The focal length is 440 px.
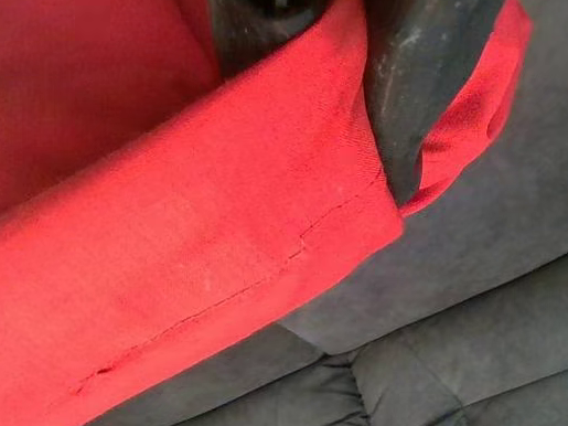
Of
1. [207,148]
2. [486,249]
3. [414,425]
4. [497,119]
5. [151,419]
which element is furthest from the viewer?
[151,419]

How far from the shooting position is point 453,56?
5.4cm

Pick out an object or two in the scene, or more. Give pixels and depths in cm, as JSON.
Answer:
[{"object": "red cloth", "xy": [211, 245], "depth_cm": 6.2}]

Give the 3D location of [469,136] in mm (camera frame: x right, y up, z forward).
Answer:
(41, 17, 94)

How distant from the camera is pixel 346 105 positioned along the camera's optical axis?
6.0 cm

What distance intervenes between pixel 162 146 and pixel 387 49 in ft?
0.10

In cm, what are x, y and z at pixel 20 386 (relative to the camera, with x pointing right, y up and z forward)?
(-4.1, -2.7, 6.8)

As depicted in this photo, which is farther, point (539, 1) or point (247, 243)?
point (539, 1)

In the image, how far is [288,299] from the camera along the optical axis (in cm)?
8.1

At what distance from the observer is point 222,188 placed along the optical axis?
0.191ft

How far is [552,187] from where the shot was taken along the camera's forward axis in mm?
464

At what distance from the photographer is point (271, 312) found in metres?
0.08

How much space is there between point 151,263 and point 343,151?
0.03 metres

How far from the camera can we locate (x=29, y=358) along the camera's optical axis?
65 millimetres

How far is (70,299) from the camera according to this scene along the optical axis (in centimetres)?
6.2

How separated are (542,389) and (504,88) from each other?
0.57 m

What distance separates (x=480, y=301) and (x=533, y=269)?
8.1 cm

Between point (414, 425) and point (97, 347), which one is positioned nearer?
point (97, 347)
